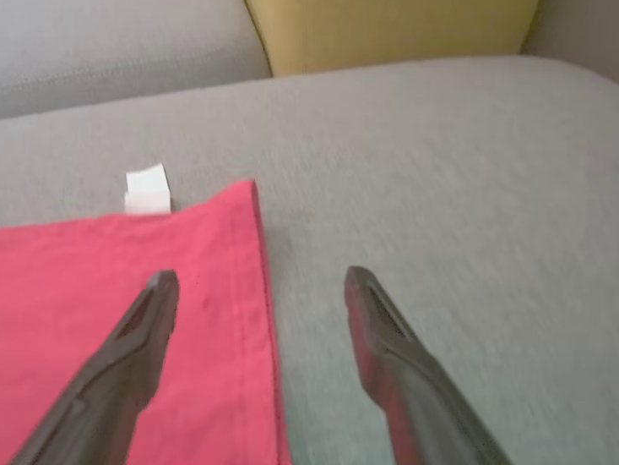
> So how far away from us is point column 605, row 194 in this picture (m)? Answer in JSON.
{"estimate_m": 0.272}
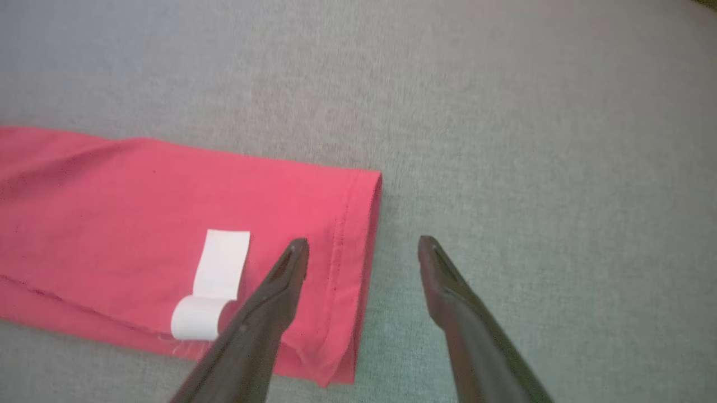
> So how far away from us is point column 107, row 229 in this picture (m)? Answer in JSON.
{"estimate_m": 0.160}
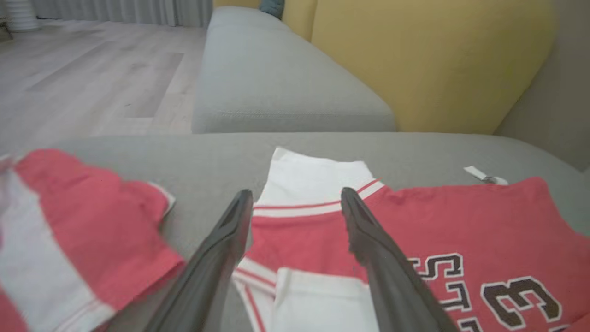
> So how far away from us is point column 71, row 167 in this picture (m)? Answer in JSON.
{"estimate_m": 0.217}
